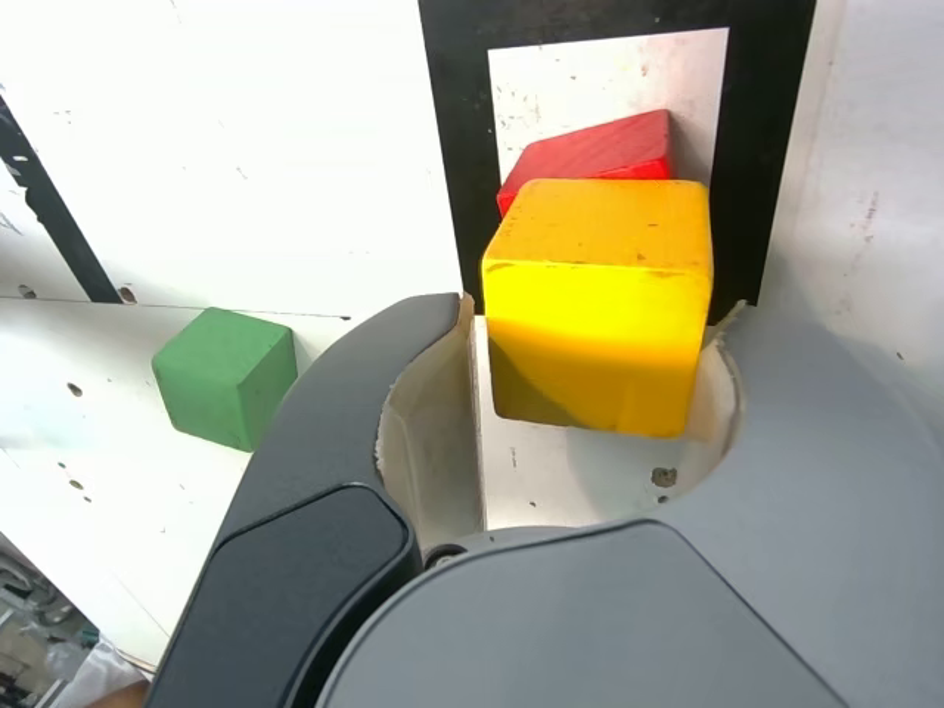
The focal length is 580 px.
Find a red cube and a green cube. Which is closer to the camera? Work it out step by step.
Red cube: at (627, 148), depth ≈ 13.6 cm
Green cube: at (224, 375), depth ≈ 22.2 cm
Depths: 13.6 < 22.2
Closer: red cube
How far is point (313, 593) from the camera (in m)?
0.063
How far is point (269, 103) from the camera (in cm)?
18.6
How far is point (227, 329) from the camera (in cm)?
24.0
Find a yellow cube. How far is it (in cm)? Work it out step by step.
Pixel: (598, 272)
Edge pixels: (486, 308), (707, 308)
Apparent size = 707 - 486 = 221 px
True size ≈ 3.9 cm
Depth = focal length * true size / apparent size = 580 * 3.9 / 221 = 10.2 cm
